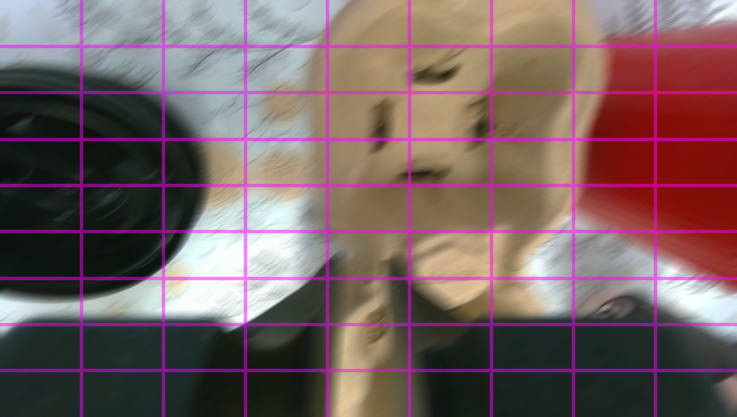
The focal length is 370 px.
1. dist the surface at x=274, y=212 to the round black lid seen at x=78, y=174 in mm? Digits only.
91
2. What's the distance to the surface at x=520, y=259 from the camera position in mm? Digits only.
155
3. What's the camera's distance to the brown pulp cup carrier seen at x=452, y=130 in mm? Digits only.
172
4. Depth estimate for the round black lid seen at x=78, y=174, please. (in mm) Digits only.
144
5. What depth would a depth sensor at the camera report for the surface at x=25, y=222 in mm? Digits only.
145
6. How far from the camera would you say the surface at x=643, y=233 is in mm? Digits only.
166
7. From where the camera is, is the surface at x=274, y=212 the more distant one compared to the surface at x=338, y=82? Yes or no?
Yes.
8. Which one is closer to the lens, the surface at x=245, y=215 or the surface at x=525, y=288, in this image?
surface at x=525, y=288
